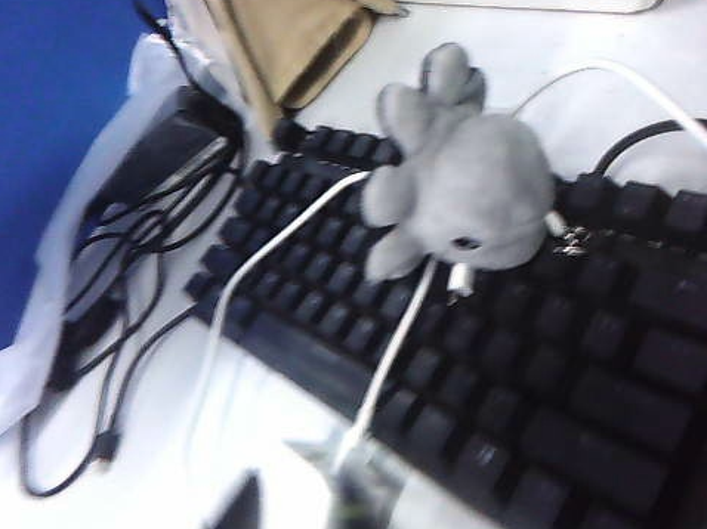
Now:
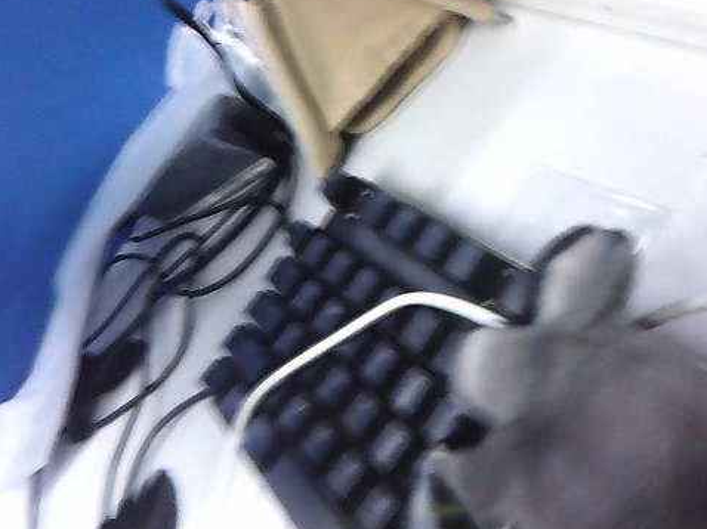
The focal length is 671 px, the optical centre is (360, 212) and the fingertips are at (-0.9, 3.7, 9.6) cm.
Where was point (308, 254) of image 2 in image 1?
[267, 180]
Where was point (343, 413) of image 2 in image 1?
[304, 271]
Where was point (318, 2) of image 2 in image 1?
out of view
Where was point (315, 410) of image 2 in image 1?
[282, 277]
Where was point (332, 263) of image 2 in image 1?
[286, 181]
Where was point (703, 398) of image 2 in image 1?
[524, 133]
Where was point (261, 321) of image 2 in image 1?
[231, 236]
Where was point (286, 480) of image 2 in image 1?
[263, 329]
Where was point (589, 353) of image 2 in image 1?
[457, 116]
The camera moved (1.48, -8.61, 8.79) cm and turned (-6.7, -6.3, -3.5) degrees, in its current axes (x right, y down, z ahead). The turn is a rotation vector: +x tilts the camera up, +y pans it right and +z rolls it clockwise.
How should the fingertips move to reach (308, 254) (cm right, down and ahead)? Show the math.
Same point in image 1: (267, 180)
Lens distortion: small
Corrected for the turn = (267, 180) rotated by (6.7, 6.3, 3.5) degrees = (345, 98)
Parallax in y = 98 - 254 = -156 px
Pixels from centre = 98 - 212 = -114 px
Depth = (focal length * move down - pixels from centre * move ahead) / parallax = (671 * (-8.61) - (-114) * 8.79) / (-156) = (-5777.31 - (-1002.06)) / (-156) = -4775.25 / (-156) = 30.6 cm
Right of the camera = (x - centre x) * depth / focal length = (308 - 360) * 30.6 / 671 = -2.4 cm
Down from the camera = (y - centre y) * depth / focal length = (254 - 212) * 30.6 / 671 = 1.9 cm
Offset = (right, down, depth) - fingertips = (-2.4, 1.9, 30.6) - (-0.9, 3.7, 9.6) = (-1.5, -1.8, 21.0) cm
Between the fingers? no
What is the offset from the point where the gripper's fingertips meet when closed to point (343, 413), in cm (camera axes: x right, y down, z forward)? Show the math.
Same point in image 1: (304, 271)
Lens distortion: small
Corrected for the turn = (304, 271) rotated by (6.7, 6.3, 3.5) degrees = (377, 191)
Parallax in y = 191 - 413 = -222 px
Pixels from centre = 191 - 212 = -21 px
Depth = (focal length * move down - pixels from centre * move ahead) / parallax = (671 * (-8.61) - (-21) * 8.79) / (-222) = (-5777.31 - (-184.59)) / (-222) = -5592.72 / (-222) = 25.2 cm
Right of the camera = (x - centre x) * depth / focal length = (343 - 360) * 25.2 / 671 = -0.6 cm
Down from the camera = (y - centre y) * depth / focal length = (413 - 212) * 25.2 / 671 = 7.5 cm
Offset = (right, down, depth) - fingertips = (-0.6, 7.5, 25.2) - (-0.9, 3.7, 9.6) = (0.3, 3.8, 15.6) cm
Between the fingers? no
